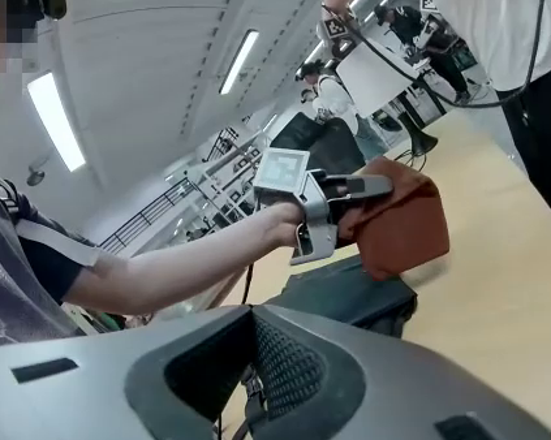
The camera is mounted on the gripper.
Question: Please identify which of the spot at pixel 199,67 and the spot at pixel 268,233 is nearest the camera.
A. the spot at pixel 268,233 B. the spot at pixel 199,67
Answer: A. the spot at pixel 268,233

Question: Please identify which of the spot at pixel 300,141 and the spot at pixel 309,238 is nearest the camera.
A. the spot at pixel 309,238 B. the spot at pixel 300,141
Answer: A. the spot at pixel 309,238

Question: Please identify which of the spot at pixel 119,128 and the spot at pixel 199,68 is nearest the camera.
A. the spot at pixel 119,128 B. the spot at pixel 199,68
Answer: A. the spot at pixel 119,128

Question: Find the depth of the spot at pixel 261,220.
A. 3.9 centimetres B. 26.5 centimetres C. 7.4 centimetres D. 14.0 centimetres
Answer: B. 26.5 centimetres

Question: Kindly provide the distance between the spot at pixel 261,220 and the spot at pixel 119,128.
A. 90.3 centimetres B. 302.0 centimetres C. 552.2 centimetres D. 165.2 centimetres
Answer: B. 302.0 centimetres

